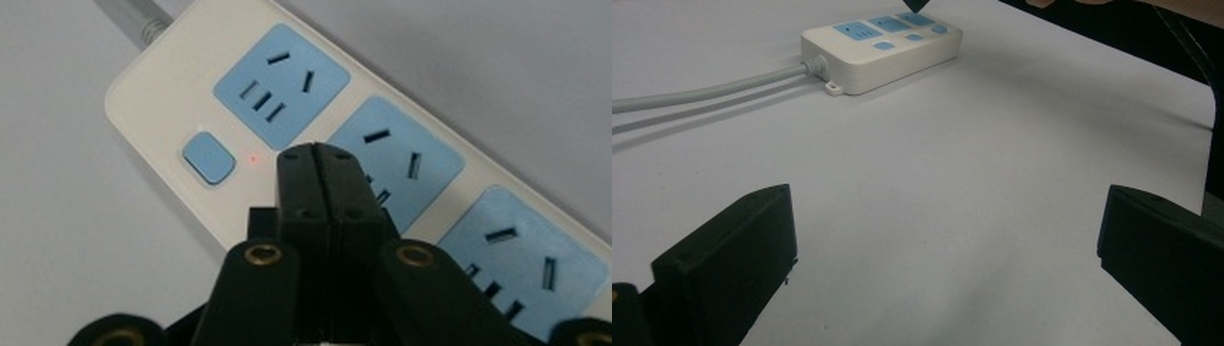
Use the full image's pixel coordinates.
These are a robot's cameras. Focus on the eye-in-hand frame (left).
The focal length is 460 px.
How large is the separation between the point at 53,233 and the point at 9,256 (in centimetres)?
2.2

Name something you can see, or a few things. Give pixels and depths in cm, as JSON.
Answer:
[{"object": "tiny red light", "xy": [252, 157], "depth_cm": 14.0}, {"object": "small blue switch", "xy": [208, 156], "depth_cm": 14.2}]

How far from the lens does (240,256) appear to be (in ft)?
0.232

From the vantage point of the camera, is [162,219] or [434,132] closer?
[434,132]

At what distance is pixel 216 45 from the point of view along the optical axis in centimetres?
15.3

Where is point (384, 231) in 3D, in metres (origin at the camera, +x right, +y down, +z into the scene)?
(0.013, 0.010, 0.077)

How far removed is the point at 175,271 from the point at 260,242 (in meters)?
0.101

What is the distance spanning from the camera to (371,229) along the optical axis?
7.6 centimetres

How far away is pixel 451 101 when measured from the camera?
0.165 m

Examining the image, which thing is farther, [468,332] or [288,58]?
[288,58]

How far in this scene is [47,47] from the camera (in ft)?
0.667

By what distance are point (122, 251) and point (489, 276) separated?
0.126 meters

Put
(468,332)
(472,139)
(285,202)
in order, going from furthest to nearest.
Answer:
(472,139), (285,202), (468,332)

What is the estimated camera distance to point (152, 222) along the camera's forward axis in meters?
0.170

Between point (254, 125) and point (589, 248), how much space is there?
0.095 meters

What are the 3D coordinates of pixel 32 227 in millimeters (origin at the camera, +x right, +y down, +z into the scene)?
(-112, 23, 179)

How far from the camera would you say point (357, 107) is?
138 millimetres

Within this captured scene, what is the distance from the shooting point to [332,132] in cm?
13.7
